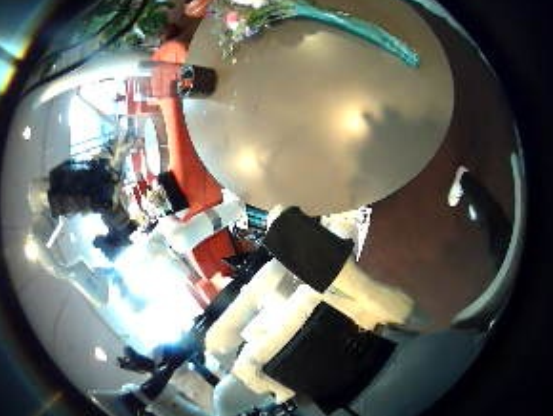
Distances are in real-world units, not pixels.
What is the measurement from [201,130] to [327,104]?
46.4 cm

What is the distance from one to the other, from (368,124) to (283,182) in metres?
0.240

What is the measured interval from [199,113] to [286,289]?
0.622 meters

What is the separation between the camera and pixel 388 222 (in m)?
0.920

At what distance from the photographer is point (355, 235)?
0.364 metres

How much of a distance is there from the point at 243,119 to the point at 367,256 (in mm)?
1334

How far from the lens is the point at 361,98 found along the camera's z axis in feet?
0.679

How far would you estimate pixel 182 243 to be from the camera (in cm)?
40.1

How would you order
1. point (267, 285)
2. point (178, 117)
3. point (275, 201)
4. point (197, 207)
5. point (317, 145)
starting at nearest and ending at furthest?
point (267, 285) → point (317, 145) → point (275, 201) → point (178, 117) → point (197, 207)

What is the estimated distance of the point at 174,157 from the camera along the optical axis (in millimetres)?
921

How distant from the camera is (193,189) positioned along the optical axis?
1096 millimetres

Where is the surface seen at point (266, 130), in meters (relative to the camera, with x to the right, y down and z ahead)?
(-0.024, -0.198, 0.340)

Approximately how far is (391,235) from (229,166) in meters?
1.196

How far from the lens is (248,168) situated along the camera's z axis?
0.422 meters

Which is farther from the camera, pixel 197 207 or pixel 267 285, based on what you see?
pixel 197 207

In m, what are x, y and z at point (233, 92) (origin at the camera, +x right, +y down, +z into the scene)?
(-0.119, -0.338, 0.335)

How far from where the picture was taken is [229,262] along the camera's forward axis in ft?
1.745

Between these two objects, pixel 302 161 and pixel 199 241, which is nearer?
pixel 302 161

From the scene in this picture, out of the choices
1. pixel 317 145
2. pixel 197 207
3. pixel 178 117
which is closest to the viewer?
pixel 317 145

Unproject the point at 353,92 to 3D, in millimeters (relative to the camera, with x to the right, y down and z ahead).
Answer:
(155, -217, 209)

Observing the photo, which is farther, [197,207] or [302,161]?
[197,207]

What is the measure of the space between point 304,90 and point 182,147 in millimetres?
986

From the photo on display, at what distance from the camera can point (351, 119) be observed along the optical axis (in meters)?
0.236
